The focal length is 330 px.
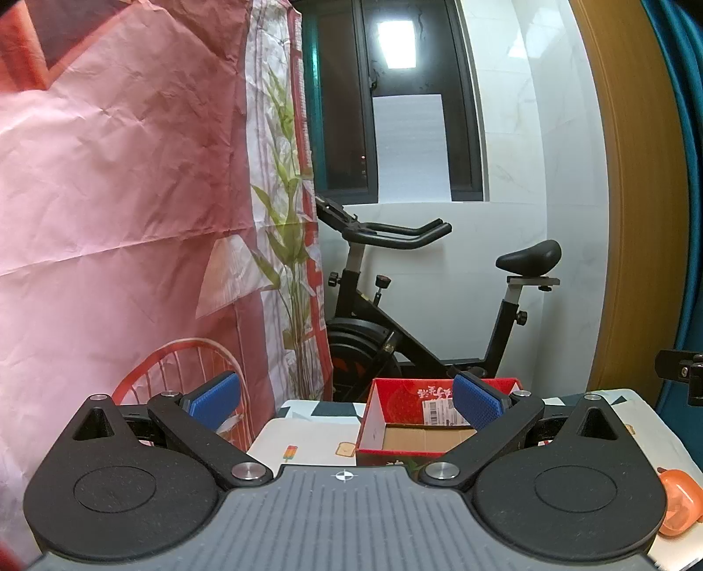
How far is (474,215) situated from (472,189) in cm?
17.7

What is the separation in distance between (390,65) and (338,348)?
1.324 metres

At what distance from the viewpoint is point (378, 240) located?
88.2 cm

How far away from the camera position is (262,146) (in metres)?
0.655

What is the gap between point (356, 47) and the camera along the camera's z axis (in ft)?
4.242

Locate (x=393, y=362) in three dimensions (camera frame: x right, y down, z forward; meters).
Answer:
(0.177, 0.246, 1.180)

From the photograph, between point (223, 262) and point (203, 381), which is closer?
point (203, 381)

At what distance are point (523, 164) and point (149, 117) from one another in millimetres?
1322

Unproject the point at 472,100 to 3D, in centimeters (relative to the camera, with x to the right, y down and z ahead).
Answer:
(57.6, -88.7, 122.3)

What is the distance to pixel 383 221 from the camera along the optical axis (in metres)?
1.349

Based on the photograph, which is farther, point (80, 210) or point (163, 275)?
point (163, 275)

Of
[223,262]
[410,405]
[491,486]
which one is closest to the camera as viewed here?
[491,486]

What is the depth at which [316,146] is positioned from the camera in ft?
4.915

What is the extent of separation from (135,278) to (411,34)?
164.0 centimetres

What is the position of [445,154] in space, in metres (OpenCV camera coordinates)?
(0.452, -0.635, 1.337)

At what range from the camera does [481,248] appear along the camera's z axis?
1273mm

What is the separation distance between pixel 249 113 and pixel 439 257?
965mm

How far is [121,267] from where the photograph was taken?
0.314m

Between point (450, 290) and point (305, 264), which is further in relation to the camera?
point (450, 290)

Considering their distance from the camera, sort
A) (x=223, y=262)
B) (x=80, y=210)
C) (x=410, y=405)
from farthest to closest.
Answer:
1. (x=410, y=405)
2. (x=223, y=262)
3. (x=80, y=210)

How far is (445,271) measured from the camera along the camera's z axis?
132.7 centimetres

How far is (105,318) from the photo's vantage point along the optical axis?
0.290 metres

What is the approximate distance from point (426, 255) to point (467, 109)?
724 millimetres
